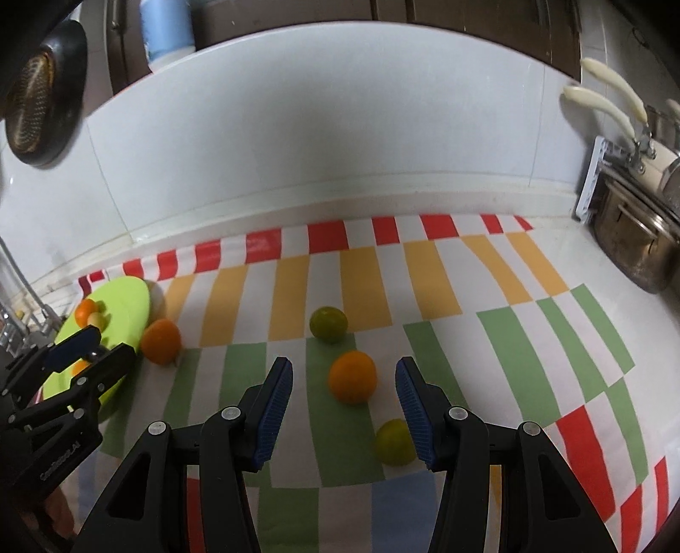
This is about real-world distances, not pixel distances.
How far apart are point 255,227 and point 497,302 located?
269 millimetres

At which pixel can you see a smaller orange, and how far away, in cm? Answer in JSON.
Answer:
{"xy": [353, 377], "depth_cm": 15.2}

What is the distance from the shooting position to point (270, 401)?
0.277ft

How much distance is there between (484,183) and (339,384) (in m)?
0.30

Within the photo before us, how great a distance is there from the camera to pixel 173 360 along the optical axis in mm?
194

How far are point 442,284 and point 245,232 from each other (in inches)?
8.81

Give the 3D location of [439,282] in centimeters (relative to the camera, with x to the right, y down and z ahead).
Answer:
(9.0, -1.0, 23.5)

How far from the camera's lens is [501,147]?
256 mm

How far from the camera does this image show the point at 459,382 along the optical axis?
0.17m

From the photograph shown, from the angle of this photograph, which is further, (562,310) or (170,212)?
(170,212)

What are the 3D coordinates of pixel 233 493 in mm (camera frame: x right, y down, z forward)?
(-26, 47, 44)

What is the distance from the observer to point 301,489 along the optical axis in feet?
0.41

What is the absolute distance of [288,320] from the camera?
219 mm

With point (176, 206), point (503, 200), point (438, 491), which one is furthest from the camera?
point (503, 200)

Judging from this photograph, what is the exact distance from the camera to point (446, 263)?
25.3 cm

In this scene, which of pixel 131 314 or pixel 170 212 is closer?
pixel 131 314

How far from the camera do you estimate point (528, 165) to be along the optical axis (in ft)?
0.90

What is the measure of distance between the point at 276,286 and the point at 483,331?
0.19 metres
